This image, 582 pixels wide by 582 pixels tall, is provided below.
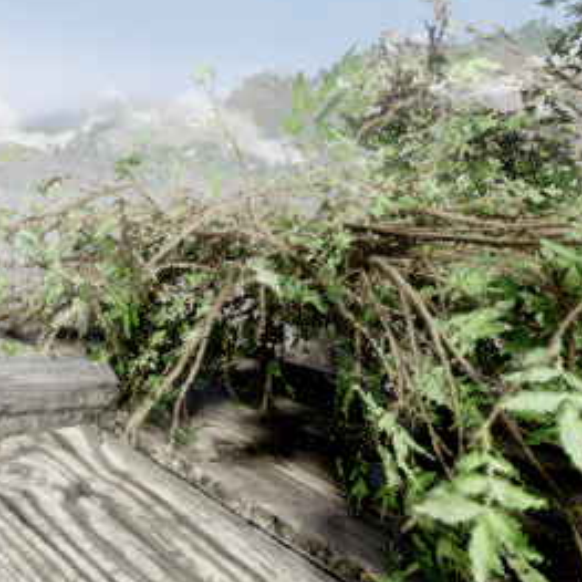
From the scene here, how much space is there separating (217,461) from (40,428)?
416 millimetres

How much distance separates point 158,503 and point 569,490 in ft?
3.44

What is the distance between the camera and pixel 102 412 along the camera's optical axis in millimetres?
1636

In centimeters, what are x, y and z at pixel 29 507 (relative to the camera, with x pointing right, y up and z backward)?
(-47, -39, -123)

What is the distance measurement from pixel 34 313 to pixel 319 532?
1.51 metres

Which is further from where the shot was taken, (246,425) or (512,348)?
(246,425)

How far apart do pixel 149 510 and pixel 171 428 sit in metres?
0.32

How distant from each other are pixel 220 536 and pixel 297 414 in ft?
2.99

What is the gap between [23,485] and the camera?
130cm

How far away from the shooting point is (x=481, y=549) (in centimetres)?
68

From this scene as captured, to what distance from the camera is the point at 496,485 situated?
0.74 m

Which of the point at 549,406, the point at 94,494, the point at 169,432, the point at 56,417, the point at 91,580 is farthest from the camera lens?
the point at 169,432

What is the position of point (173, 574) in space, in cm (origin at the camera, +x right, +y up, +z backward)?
(-19, -45, -113)

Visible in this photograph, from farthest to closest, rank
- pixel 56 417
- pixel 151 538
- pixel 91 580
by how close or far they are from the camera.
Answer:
1. pixel 56 417
2. pixel 151 538
3. pixel 91 580

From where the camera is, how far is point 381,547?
1.37 meters

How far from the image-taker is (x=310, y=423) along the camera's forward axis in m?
2.12

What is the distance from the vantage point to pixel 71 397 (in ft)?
5.45

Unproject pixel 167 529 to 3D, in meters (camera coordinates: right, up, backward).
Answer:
(-0.23, -0.43, -1.26)

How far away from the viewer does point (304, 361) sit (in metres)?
13.2

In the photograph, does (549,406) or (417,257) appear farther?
(417,257)

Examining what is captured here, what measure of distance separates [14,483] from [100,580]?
1.14 feet

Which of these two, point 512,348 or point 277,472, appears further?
point 277,472

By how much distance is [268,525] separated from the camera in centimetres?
141
